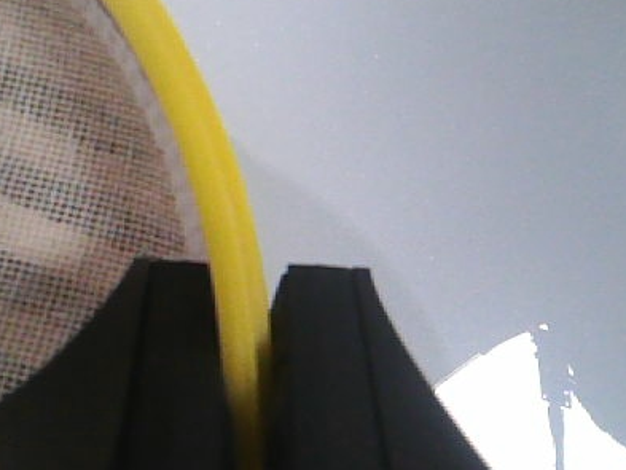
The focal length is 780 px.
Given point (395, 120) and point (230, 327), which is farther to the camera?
point (395, 120)

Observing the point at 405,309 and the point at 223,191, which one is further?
the point at 405,309

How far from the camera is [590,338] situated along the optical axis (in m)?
0.24

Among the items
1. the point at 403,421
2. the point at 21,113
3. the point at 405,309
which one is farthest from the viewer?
the point at 405,309

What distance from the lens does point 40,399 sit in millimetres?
81

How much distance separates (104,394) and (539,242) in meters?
0.19

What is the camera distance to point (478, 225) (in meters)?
0.24

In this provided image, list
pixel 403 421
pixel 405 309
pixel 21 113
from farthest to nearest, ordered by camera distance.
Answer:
pixel 405 309
pixel 21 113
pixel 403 421

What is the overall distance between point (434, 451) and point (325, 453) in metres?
0.01

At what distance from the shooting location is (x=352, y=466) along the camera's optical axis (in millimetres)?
79

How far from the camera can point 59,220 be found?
157 mm

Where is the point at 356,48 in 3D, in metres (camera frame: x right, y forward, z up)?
(0.014, 0.243, 0.058)

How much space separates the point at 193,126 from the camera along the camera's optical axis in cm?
10.5

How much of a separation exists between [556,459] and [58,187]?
0.16 metres

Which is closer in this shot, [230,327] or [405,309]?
[230,327]

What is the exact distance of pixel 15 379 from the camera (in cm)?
15.4

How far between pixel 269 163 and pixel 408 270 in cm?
5.2

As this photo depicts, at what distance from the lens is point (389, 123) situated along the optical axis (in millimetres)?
242

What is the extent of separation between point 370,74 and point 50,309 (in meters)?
0.13

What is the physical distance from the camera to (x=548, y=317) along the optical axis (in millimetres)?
244

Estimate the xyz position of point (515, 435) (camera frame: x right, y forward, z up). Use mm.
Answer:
(57, 239, -57)

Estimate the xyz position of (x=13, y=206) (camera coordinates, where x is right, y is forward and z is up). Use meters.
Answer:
(-0.061, 0.156, 0.006)
